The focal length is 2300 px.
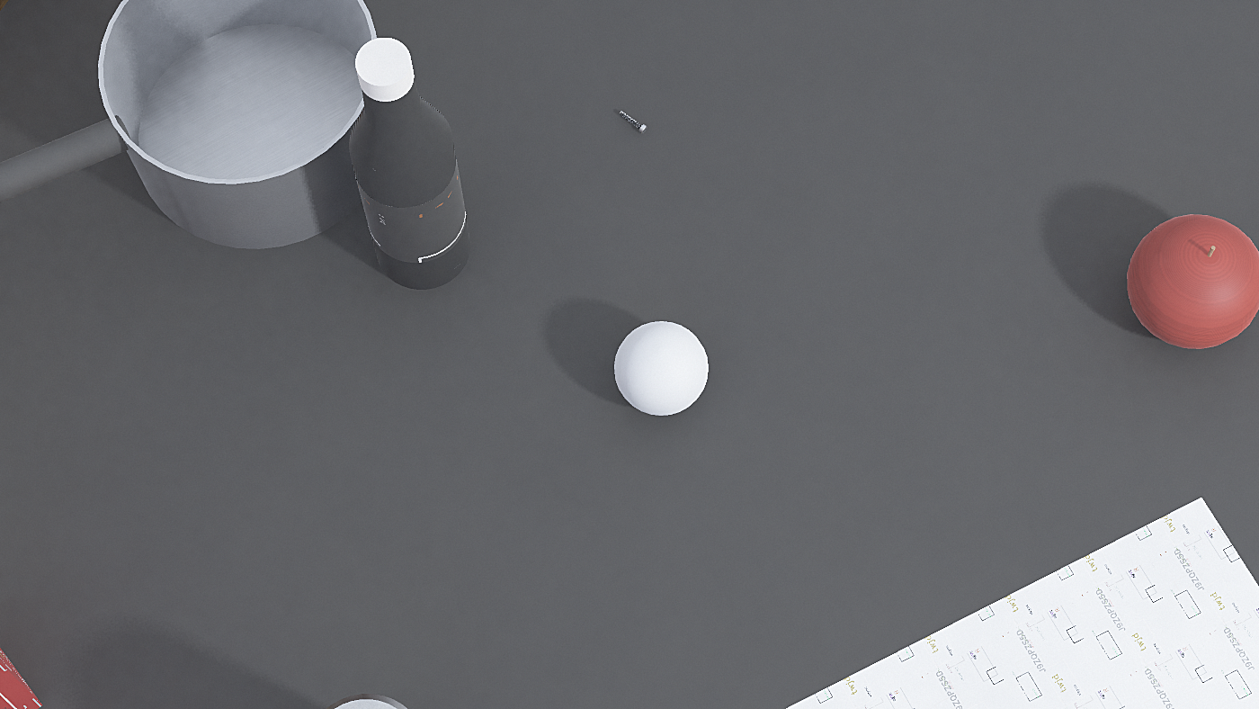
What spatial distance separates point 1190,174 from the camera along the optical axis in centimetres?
146.7

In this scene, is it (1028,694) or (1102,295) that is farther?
(1102,295)

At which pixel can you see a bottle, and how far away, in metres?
[406, 173], 1.305 metres

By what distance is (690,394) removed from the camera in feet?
4.499

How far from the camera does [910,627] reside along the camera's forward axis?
4.439 ft

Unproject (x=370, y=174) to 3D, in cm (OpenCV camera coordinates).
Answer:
(-14.7, -10.3, 131.1)

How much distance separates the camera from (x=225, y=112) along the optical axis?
1487 mm

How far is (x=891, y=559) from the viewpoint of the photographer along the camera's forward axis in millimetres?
1369

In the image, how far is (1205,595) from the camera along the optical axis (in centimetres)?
135.8

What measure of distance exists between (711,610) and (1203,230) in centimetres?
37.0

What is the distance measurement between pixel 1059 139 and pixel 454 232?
396mm

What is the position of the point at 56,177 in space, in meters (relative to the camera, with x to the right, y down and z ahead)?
(-0.342, -0.105, 1.372)

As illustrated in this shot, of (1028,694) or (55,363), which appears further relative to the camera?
(55,363)

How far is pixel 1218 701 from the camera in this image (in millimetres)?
1334

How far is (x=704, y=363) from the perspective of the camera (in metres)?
1.377

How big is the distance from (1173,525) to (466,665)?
1.408 feet

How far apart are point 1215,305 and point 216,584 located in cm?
61.5

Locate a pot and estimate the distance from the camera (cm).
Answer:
(225, 115), 148.6 cm
